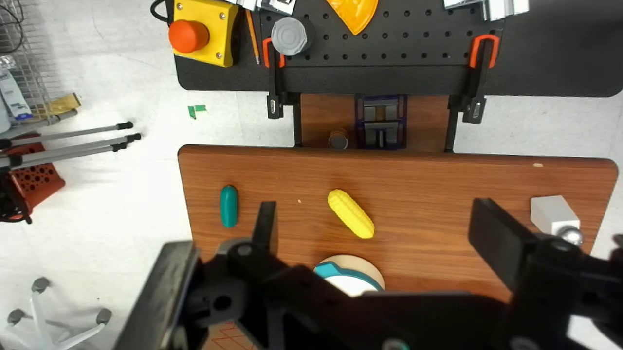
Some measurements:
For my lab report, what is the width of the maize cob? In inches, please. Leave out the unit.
1.3
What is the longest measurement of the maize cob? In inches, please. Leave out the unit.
3.6
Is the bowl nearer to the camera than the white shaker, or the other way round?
white shaker
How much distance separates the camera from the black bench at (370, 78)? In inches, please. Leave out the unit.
19.7
